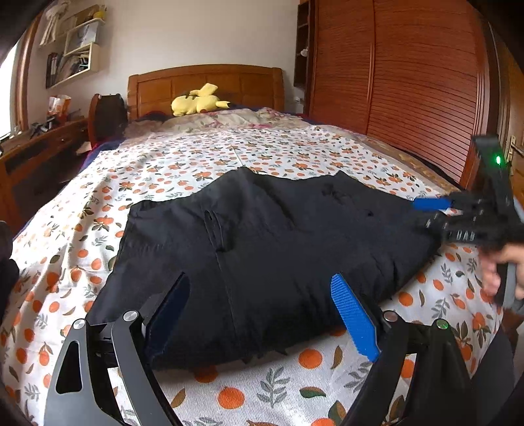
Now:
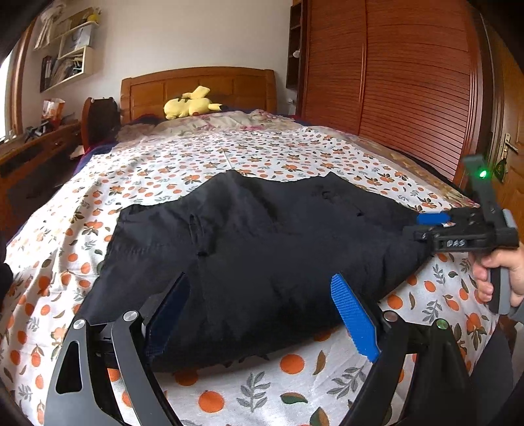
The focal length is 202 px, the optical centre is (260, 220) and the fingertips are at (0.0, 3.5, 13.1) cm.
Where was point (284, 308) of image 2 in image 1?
[303, 304]
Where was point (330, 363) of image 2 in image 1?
[346, 357]
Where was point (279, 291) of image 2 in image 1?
[299, 287]
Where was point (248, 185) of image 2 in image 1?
[259, 182]
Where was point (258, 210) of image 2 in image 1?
[271, 208]
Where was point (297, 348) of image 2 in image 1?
[315, 343]
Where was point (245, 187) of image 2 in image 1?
[257, 184]
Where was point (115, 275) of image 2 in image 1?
[130, 271]
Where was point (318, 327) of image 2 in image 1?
[335, 322]
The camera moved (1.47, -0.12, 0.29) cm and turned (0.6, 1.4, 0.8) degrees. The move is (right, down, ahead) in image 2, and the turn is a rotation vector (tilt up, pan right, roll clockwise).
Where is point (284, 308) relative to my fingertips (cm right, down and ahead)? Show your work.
In image 1: (303, 304)
Lens distortion: too large to triangulate
Depth ≈ 15.2 cm
Right of the camera ≈ 1.9 cm
Down from the camera ≈ 7.1 cm
Offset = (right, down, depth) - fingertips = (1.9, 7.1, 15.2) - (0.0, 3.5, 13.1) = (1.9, 3.6, 2.1) cm
Would closing now pinch that exact spot? no
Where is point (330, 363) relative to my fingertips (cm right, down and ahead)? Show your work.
In image 1: (346, 357)
Lens distortion: too large to triangulate
Depth ≈ 13.6 cm
Right of the camera ≈ 6.1 cm
Down from the camera ≈ 12.4 cm
Offset = (right, down, depth) - fingertips = (6.1, 12.4, 13.6) - (0.0, 3.5, 13.1) = (6.1, 8.9, 0.5) cm
Would closing now pinch that exact spot? no
